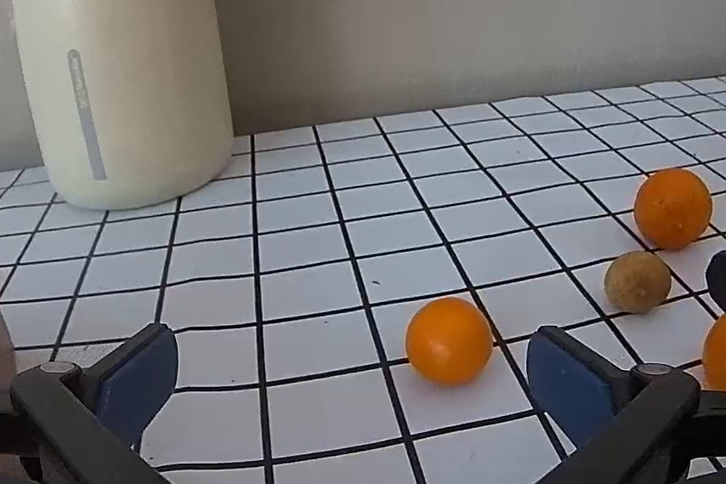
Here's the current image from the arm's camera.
toward the orange @ <450, 344>, the camera-relative depth direction for the cream thermos jug: closer
The answer for where the cream thermos jug is vertically in the image relative to the orange @ <450, 344> is up.
If the robot picked up the cream thermos jug, it would carry it to the orange @ <450, 344> by moving it to the right in the frame.
